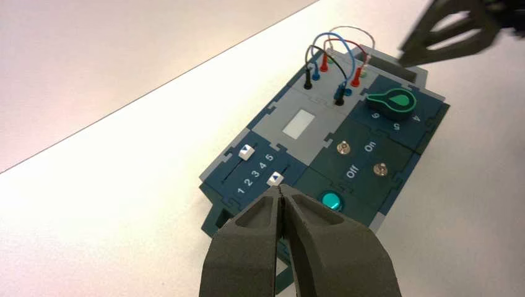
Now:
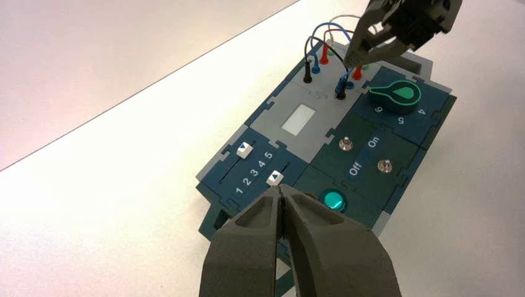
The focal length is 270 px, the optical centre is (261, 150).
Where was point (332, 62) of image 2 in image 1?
[331, 70]
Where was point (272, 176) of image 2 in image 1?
[273, 177]
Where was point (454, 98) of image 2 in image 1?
[447, 106]
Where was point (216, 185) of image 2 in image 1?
[218, 185]
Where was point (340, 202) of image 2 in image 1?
[337, 203]
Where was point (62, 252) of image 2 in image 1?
[67, 249]
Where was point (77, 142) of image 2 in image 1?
[82, 143]
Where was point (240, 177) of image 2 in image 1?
[242, 178]
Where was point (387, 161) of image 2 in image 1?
[383, 165]
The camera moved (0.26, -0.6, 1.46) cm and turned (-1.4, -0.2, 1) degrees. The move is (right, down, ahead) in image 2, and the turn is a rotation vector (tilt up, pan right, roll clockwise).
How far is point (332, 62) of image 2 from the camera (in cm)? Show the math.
Same point in image 1: (331, 70)
Lens distortion: small
Without the rotation = (331, 70) rotated by (1.4, 0.2, -1) degrees = (331, 61)
Parallax in x = 331 − 332 = -1 px, too small to triangulate
Depth by eye ≈ 41.2 cm
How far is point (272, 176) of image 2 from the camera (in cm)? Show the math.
Same point in image 1: (273, 177)
Lens distortion: small
Without the rotation = (273, 177) rotated by (1.4, 0.2, -1) degrees = (274, 170)
Parallax in y = 170 − 176 = -6 px, too small to triangulate
Depth by eye ≈ 32.8 cm
